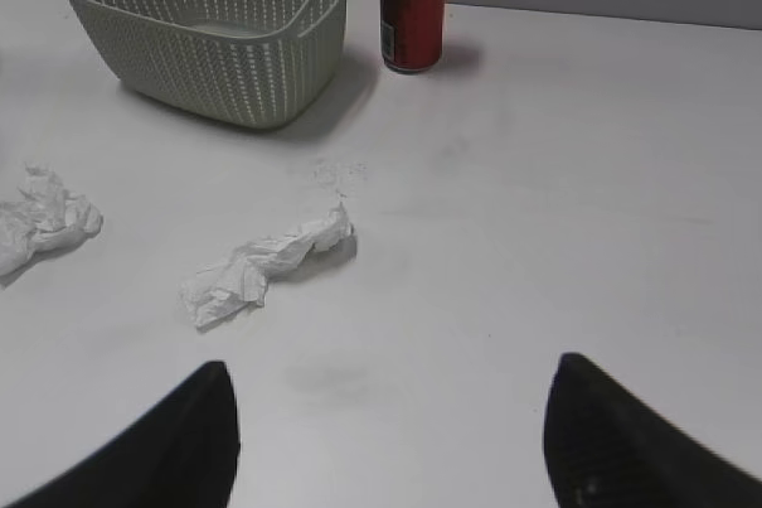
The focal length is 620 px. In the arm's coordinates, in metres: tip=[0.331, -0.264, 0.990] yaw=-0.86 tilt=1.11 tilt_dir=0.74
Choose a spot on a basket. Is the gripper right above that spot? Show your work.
Basket: at (239, 62)
Spot straight below the gripper: below the image
Offset right in the image ≈ -0.112 m
Offset up in the image ≈ 0.344 m
Image right, in the arm's axes = (cos(yaw), sin(yaw)) = (cos(-0.86), sin(-0.86)) = (0.652, -0.758)
Image up, in the arm's axes = (-sin(yaw), cos(yaw)) = (0.758, 0.652)
Move = offset right × image right + offset up × image up = -0.112 × (0.652, -0.758) + 0.344 × (0.758, 0.652) = (0.188, 0.309) m
Goal = tip + move = (0.331, -0.264) + (0.188, 0.309) = (0.519, 0.045) m
Length of the move = √(0.188² + 0.309²) = 0.362 m
Lined up (within 0.02 m)? 0.362 ≥ 0.02, so no
